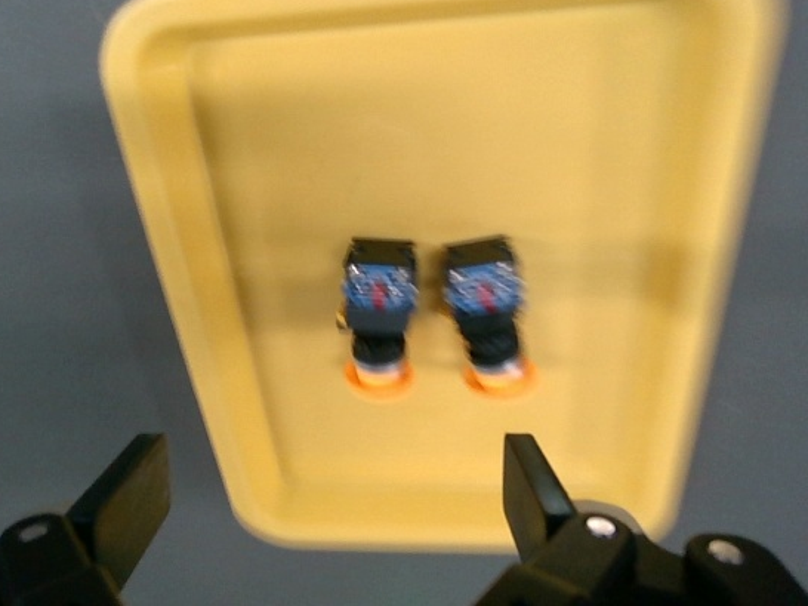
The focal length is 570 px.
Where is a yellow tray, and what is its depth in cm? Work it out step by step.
Position in the image: (253, 89)
Endpoints: (163, 287), (741, 229)
Span in pixels = √((741 - 163)² + (287 - 229)²) = 581 px
Physical span ≈ 28.7 cm
Depth = focal length × physical span / span in pixels = 570 × 28.7 / 581 = 28.2 cm
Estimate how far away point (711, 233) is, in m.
0.256
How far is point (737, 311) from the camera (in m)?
0.299
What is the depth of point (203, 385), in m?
0.319
